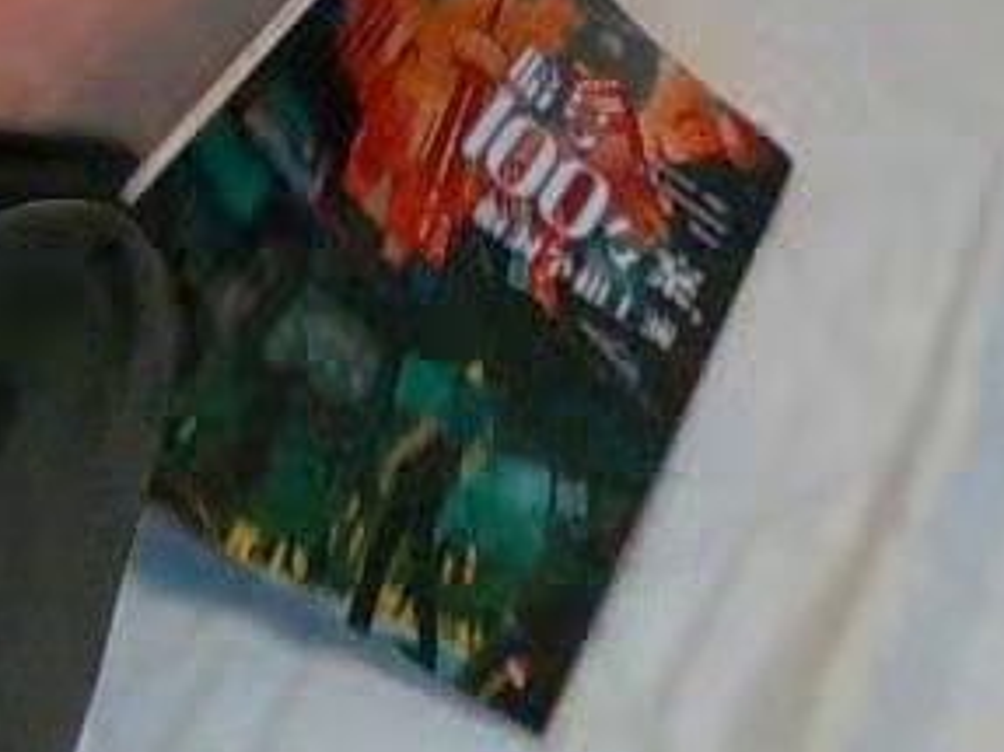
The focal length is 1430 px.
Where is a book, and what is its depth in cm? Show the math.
Location: (456, 225)
Edge pixels: (205, 103), (692, 393)
Apparent size = √((692 − 205)² + (393 − 103)²) = 567 px
Actual size ≈ 14.0 cm
Distance from the camera = focal length × actual size ÷ apparent size = 1430 × 14.0 ÷ 567 = 35.3 cm
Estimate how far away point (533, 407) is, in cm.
33.8
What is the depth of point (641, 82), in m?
0.404
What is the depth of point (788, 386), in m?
0.357
